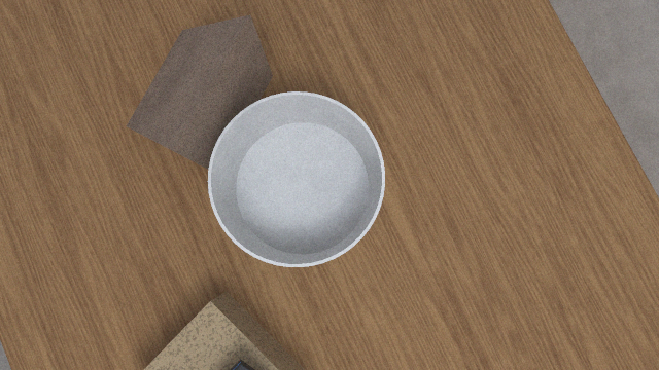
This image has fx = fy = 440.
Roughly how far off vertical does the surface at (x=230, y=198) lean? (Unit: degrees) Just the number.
4
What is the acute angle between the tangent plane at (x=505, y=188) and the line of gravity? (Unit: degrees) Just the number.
90
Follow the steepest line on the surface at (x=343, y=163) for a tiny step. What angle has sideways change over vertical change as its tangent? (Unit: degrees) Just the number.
90
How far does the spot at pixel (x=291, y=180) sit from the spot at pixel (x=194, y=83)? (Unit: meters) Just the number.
0.125
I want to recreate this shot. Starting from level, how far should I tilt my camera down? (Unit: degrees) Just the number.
84
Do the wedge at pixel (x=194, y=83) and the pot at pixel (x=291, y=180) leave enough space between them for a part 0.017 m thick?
no
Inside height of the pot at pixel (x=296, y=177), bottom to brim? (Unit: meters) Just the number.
0.071
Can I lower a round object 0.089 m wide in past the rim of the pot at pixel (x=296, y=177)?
yes
